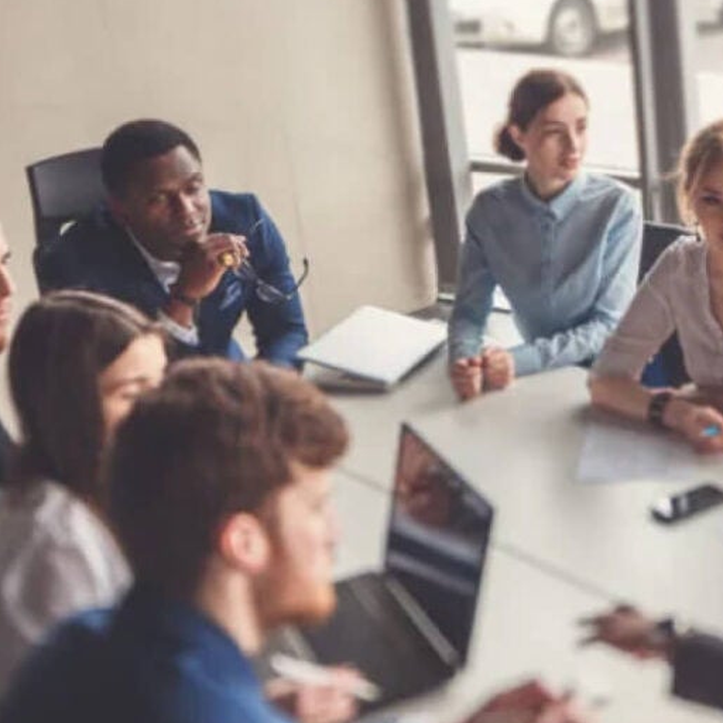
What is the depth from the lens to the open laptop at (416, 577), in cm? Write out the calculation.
Edge pixels: (475, 487), (366, 711)
True size parallel to the image plane ≈ 34.9 cm
Size in the image = sqrt((475 - 366)^2 + (711 - 487)^2) = 249 px
Focal length ≈ 1440 px
Depth = focal length * true size / size in the image = 1440 * 34.9 / 249 = 201.8 cm
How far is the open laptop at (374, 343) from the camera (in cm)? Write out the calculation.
Edge pixels: (309, 343), (434, 356)
True size parallel to the image plane ≈ 27.9 cm
Size in the image = sqrt((434 - 309)^2 + (356 - 343)^2) = 126 px
Depth = focal length * true size / size in the image = 1440 * 27.9 / 126 = 318.9 cm
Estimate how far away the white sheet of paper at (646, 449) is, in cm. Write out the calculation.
Edge pixels: (578, 451), (700, 460)
True size parallel to the image plane ≈ 21.8 cm
Size in the image = sqrt((700 - 578)^2 + (460 - 451)^2) = 122 px
Depth = focal length * true size / size in the image = 1440 * 21.8 / 122 = 257.3 cm
